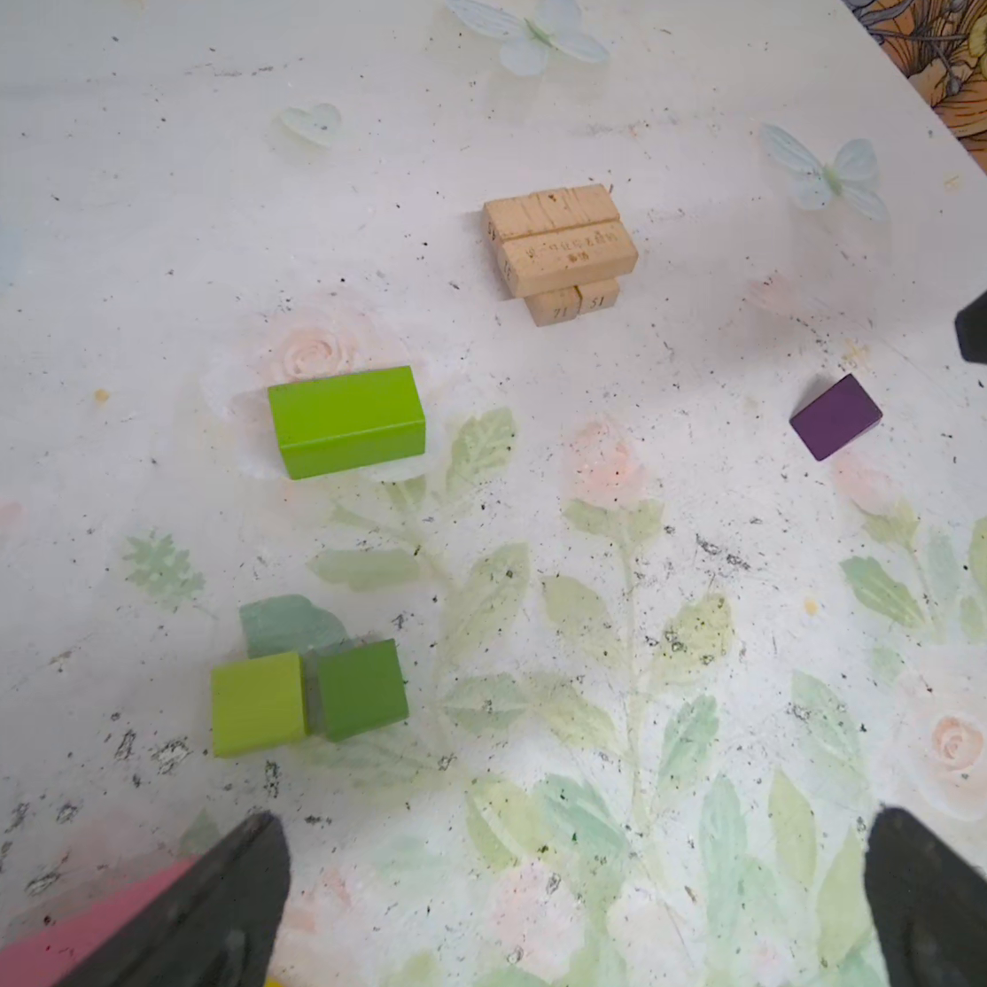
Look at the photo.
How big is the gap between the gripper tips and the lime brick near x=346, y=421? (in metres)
approximately 0.207 metres
